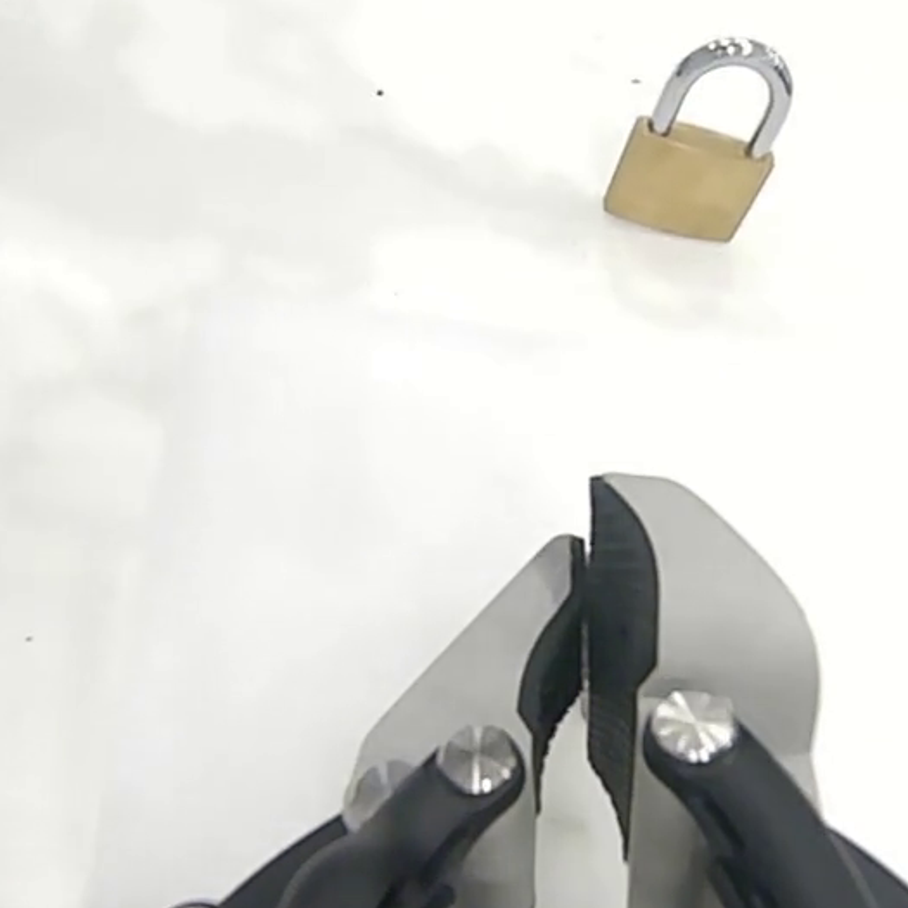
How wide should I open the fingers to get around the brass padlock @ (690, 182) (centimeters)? 4.1 cm
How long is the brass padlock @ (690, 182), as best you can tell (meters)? 0.060 m
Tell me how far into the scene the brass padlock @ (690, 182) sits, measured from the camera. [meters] 0.254 m
